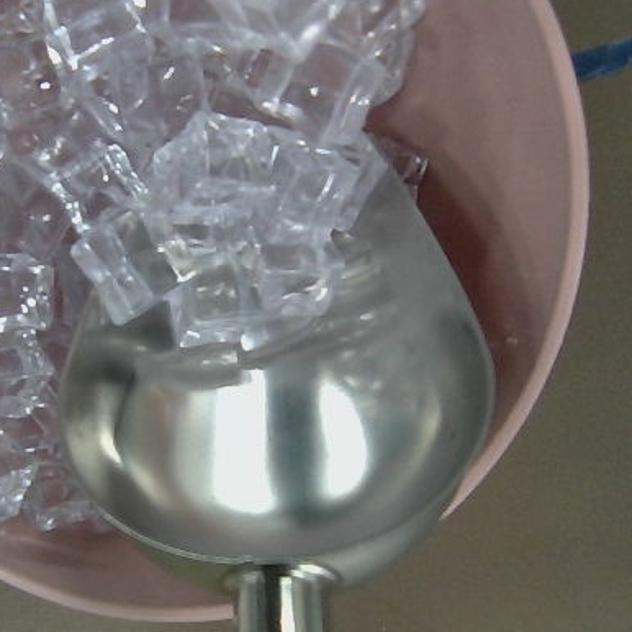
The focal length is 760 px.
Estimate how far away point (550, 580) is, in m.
0.256
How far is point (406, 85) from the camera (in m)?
0.215
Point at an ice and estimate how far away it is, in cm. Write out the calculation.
Pixel: (10, 285)
Edge pixels: (11, 254), (11, 329)
Size in the image = 329 − 254 = 75 px
True size ≈ 2.2 cm
Depth = focal length × true size / size in the image = 760 × 2.2 / 75 = 22.3 cm
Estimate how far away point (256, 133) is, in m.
0.169
